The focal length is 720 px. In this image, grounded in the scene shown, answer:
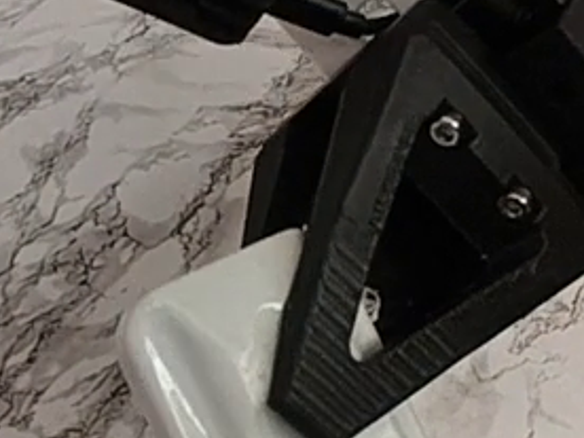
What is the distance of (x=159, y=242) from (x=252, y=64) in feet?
0.662

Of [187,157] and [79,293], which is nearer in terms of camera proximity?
[79,293]

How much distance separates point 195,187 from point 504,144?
0.308 meters

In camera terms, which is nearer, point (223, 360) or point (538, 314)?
point (223, 360)

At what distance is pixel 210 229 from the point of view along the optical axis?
40.6cm

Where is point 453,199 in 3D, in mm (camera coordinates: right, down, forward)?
(34, -4, 146)

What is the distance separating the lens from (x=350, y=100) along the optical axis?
140 millimetres

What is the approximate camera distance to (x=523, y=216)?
0.464ft

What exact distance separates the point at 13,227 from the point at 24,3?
26.0 cm

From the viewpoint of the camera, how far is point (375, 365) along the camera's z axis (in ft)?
0.404

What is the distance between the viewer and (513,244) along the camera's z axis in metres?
0.146

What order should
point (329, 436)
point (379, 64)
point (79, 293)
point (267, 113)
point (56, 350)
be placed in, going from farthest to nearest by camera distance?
point (267, 113)
point (79, 293)
point (56, 350)
point (379, 64)
point (329, 436)

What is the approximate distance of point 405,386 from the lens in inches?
4.90

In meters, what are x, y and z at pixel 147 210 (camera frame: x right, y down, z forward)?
(-0.084, -0.005, 0.408)

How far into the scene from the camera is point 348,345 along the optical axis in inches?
4.80

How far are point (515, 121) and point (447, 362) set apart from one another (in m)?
0.051

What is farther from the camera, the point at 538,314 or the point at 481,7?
the point at 538,314

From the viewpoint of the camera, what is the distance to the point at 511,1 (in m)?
0.141

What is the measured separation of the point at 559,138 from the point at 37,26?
1.567 ft

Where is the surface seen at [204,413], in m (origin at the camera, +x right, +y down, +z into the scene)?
(-0.015, 0.033, 0.119)

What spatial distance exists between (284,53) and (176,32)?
0.087 meters

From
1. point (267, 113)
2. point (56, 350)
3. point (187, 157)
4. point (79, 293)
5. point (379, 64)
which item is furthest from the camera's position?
point (267, 113)

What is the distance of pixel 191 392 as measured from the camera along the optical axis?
119 mm
